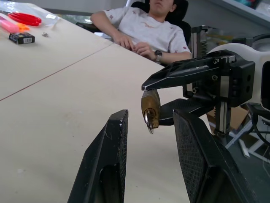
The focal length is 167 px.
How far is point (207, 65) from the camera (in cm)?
13.4
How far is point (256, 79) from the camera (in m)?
0.143
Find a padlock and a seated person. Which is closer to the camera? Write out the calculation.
Padlock: pixel (150, 108), depth ≈ 11.4 cm
Seated person: pixel (145, 29), depth ≈ 97.4 cm
Comparison: 11.4 < 97.4
Answer: padlock
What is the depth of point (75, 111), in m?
0.275
